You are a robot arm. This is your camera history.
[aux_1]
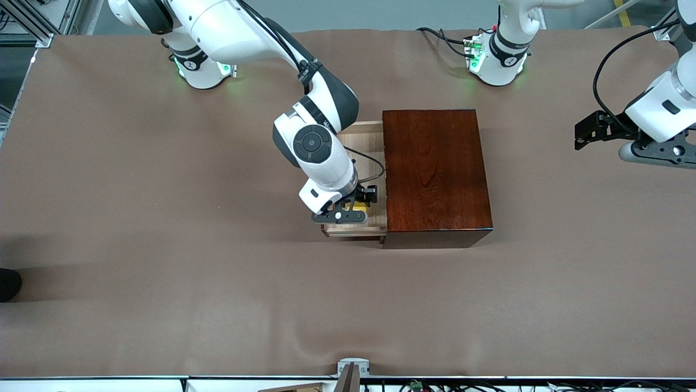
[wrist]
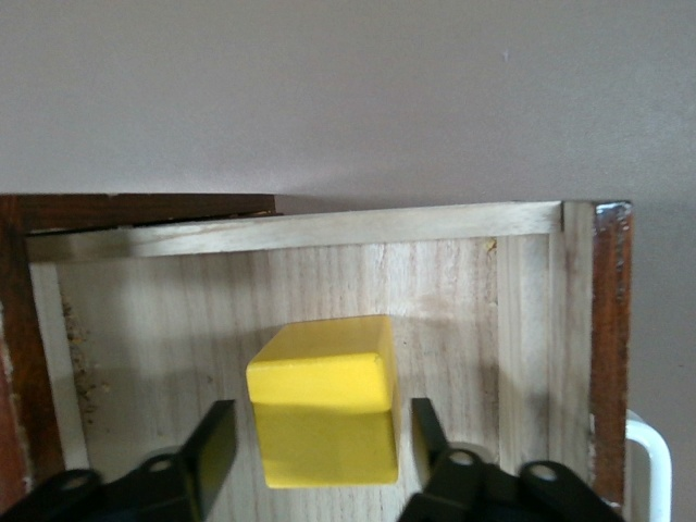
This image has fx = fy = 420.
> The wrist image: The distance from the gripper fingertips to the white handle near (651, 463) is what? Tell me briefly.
Roughly 12.0 cm.
